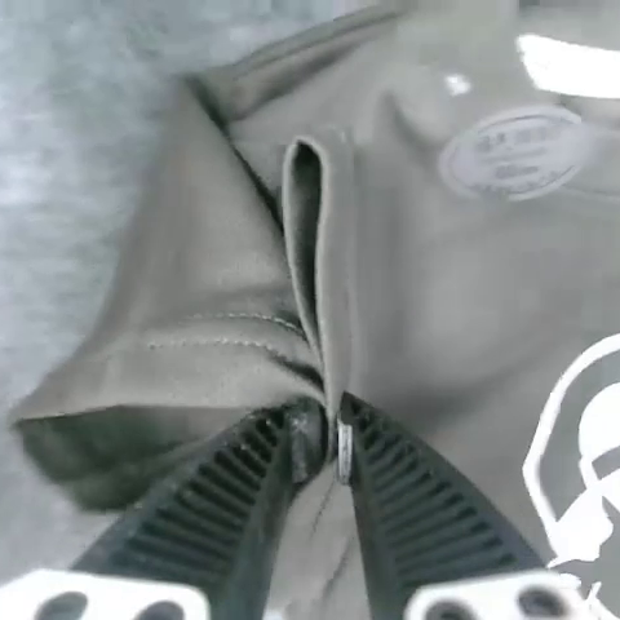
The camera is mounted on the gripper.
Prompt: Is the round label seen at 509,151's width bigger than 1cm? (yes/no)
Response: Yes

